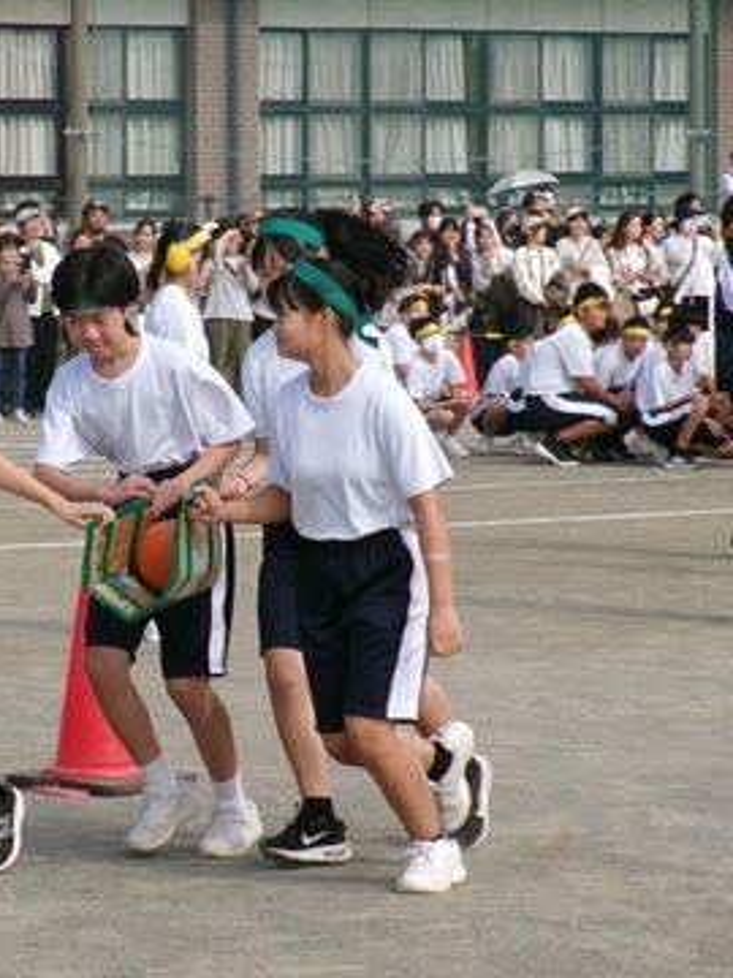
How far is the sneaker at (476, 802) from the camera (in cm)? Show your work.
Opposite edges: (486, 758), (463, 850)
Actual size parallel to the image plane ≈ 22.8 cm
Size in pixels = √((486 - 463)² + (850 - 758)²) = 95 px
Focal length ≈ 5330 px
Distance from the camera = focal length × actual size / size in pixels = 5330 × 22.8 / 95 = 1279.2 cm
